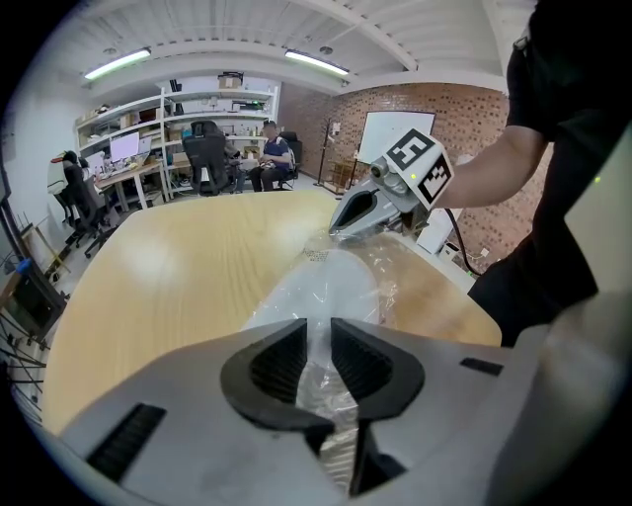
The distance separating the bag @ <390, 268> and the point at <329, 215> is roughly 19.5cm.
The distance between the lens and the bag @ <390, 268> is 21.7cm.
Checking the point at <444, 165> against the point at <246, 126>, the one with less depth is the point at <444, 165>.
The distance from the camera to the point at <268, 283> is 17.0cm.
